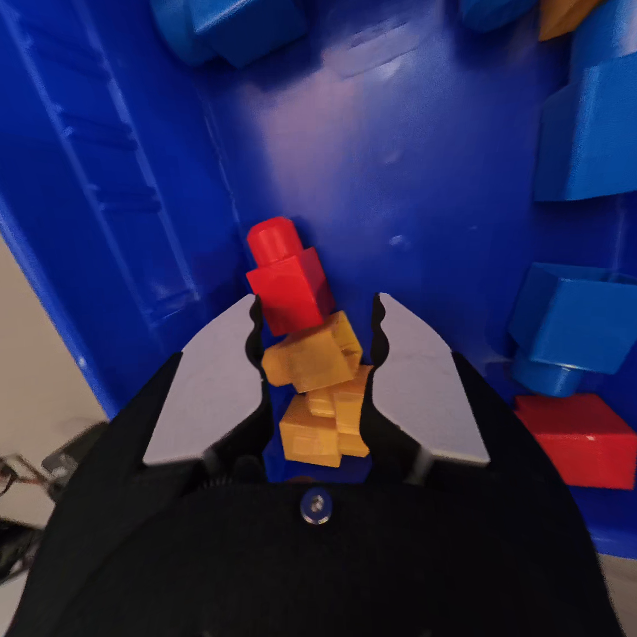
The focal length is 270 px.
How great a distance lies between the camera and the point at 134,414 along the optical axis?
0.227 ft

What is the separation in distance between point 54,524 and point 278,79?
177 millimetres

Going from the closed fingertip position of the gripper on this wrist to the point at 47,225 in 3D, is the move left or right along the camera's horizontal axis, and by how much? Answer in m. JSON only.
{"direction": "left", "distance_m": 0.085}

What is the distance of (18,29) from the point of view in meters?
0.080

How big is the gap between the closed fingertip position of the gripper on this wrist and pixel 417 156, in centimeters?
8.3

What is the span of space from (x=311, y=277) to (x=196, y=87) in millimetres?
116

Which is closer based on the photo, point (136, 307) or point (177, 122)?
point (136, 307)

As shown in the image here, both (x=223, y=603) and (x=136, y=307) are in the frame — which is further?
(x=136, y=307)

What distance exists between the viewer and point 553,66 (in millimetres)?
103

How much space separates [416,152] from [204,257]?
0.116 metres

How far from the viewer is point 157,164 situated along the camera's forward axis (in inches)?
4.65

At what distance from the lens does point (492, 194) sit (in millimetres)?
124

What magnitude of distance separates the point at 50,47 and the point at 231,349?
0.374 ft

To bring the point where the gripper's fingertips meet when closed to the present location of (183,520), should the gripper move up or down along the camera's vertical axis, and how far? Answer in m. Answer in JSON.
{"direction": "down", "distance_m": 0.046}

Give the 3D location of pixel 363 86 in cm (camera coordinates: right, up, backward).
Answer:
(2.1, 10.6, -12.2)

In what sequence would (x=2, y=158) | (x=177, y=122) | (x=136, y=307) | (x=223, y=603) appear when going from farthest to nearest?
1. (x=177, y=122)
2. (x=136, y=307)
3. (x=2, y=158)
4. (x=223, y=603)

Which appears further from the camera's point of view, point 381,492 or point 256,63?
point 256,63

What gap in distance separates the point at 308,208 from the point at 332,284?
0.045m

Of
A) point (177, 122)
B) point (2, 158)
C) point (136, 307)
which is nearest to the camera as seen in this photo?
point (2, 158)

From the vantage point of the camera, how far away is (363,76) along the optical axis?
12.1 centimetres

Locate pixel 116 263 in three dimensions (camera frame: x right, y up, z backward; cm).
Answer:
(-7.7, 2.1, -10.1)

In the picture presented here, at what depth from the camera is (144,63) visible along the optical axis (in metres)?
0.115

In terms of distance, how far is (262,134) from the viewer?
0.465 feet

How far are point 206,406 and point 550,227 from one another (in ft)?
0.522

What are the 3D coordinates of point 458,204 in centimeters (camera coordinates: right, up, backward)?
(6.8, 5.5, -12.9)

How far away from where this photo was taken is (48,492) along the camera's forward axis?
528 mm

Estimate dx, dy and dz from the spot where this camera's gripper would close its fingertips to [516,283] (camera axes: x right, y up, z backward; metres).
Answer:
(0.100, 0.007, 0.008)
